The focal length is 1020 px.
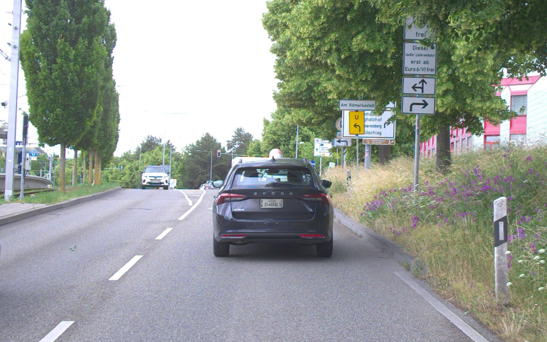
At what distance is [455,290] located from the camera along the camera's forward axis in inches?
434

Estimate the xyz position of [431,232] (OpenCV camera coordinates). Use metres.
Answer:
(2.15, 0.83, 13.94)

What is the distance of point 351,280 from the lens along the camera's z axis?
40.9 ft

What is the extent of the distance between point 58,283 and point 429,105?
8514 mm

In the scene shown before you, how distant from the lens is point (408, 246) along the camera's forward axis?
50.3 feet

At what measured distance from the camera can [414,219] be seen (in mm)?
17283

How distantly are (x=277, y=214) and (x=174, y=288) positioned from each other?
8.48 ft

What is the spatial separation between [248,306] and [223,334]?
153 cm

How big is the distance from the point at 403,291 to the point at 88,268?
4482 millimetres

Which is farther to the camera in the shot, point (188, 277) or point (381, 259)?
point (381, 259)

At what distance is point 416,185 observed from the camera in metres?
20.3

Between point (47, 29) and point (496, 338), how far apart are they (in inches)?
1409

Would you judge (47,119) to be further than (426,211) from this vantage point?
Yes

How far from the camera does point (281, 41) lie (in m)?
44.8

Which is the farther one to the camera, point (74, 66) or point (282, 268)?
point (74, 66)

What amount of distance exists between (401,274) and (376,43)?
45.8ft

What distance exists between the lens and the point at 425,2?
44.7ft

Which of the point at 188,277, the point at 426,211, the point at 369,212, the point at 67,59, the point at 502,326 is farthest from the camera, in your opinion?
the point at 67,59

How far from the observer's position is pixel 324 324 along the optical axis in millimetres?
9153

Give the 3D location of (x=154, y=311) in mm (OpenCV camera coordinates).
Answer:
(-1158, 1351, 9937)

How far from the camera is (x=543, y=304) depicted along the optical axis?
988cm

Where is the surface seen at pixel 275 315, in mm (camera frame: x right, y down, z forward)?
(19, 1378, 9823)

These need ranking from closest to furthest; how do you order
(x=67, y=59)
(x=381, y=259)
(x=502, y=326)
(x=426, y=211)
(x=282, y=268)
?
1. (x=502, y=326)
2. (x=282, y=268)
3. (x=381, y=259)
4. (x=426, y=211)
5. (x=67, y=59)
